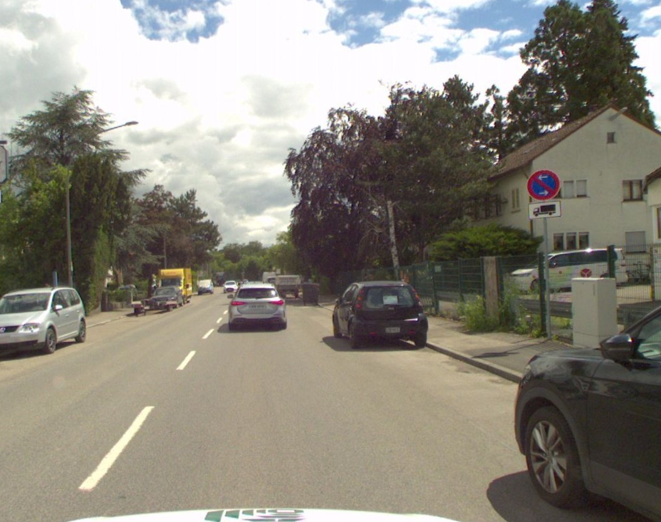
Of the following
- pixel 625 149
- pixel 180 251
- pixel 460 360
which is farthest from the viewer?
pixel 180 251

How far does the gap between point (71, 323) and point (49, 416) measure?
9.89m

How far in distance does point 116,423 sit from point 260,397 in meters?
1.98

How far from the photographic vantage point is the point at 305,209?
4318 cm

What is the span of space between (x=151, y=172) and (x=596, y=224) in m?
26.3

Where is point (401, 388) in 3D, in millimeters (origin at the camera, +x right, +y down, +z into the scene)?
(898, 1716, 8425)

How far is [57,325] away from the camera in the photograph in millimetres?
14649

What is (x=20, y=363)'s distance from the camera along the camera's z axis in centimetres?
1217

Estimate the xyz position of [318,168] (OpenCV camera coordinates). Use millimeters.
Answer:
(-1217, -6627, 44866)

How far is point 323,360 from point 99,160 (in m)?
24.3

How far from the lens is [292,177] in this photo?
43435 millimetres

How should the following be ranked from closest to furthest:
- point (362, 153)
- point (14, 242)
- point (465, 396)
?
point (465, 396)
point (14, 242)
point (362, 153)

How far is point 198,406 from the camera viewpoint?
23.4 ft

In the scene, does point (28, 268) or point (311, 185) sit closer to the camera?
point (28, 268)

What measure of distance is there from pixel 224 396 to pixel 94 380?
2.81 metres

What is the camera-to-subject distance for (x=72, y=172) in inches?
1194

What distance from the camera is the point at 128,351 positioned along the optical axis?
13406mm

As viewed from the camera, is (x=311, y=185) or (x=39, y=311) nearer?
(x=39, y=311)

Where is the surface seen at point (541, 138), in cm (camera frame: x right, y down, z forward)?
(1346, -796, 4274)

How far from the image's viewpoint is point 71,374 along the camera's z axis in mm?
10057

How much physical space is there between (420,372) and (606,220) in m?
28.2

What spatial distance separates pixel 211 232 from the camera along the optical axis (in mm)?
73212
